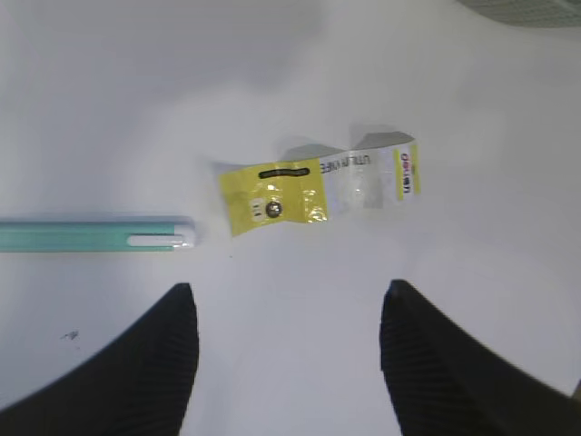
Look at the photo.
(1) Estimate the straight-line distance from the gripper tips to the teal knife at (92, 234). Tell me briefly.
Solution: My estimate: 6.5 inches.
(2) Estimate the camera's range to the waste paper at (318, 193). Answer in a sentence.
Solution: The camera is 10.7 inches from the waste paper at (318, 193).
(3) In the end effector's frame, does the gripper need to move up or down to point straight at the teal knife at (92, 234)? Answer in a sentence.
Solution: To aim directly at the teal knife at (92, 234), the end effector must shift, in its own frame, down.
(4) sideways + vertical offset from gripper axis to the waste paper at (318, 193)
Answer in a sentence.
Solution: To center the waste paper at (318, 193) on the tool axis, the gripper moves 0.8 inches to the right and 1.4 inches down.
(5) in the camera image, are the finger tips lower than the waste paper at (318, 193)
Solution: Yes.
